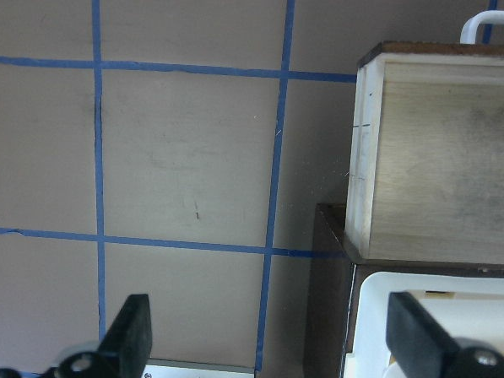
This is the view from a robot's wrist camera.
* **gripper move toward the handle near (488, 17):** 19.5 centimeters right, 15.6 centimeters up, 21.7 centimeters forward.
